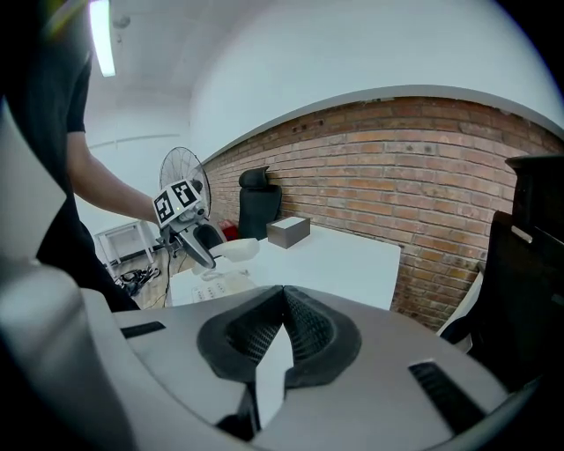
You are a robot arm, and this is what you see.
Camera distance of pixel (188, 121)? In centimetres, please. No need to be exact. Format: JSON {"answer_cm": 204}
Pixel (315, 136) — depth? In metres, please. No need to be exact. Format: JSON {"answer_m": 0.71}
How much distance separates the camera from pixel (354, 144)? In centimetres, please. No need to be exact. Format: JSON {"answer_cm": 58}
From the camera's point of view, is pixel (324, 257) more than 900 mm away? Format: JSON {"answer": false}
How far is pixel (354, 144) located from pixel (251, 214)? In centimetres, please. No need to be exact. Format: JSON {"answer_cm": 89}
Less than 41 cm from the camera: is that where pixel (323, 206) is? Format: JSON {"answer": false}
